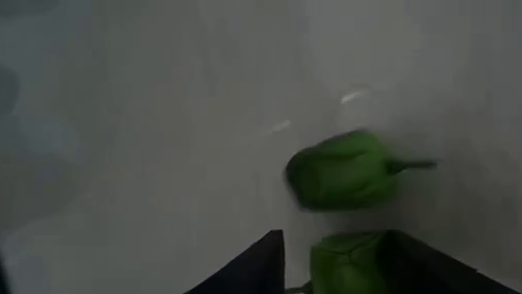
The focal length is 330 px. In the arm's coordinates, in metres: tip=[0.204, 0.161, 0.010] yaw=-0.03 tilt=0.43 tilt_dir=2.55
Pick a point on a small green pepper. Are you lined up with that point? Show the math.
Small green pepper: at (342, 170)
Where the gripper would land: (347, 236)
Gap right in the image ≈ -0.001 m
Gap up in the image ≈ 0.024 m
Image right, in the arm's axes = (cos(yaw), sin(yaw)) = (cos(-0.03), sin(-0.03)) = (1.000, -0.030)
Image up, in the arm's axes = (-sin(yaw), cos(yaw)) = (0.030, 1.000)
Move = gap right * image right + gap up * image up = -0.001 * (1.000, -0.030) + 0.024 * (0.030, 1.000) = (0.000, 0.024) m
Goal = tip + move = (0.204, 0.161) + (0.000, 0.024) = (0.204, 0.185) m
Distance to move = sqrt(0.000^2 + 0.024^2) = 0.024 m
Lined up (within 0.02 m)? 0.024 >= 0.02, so no
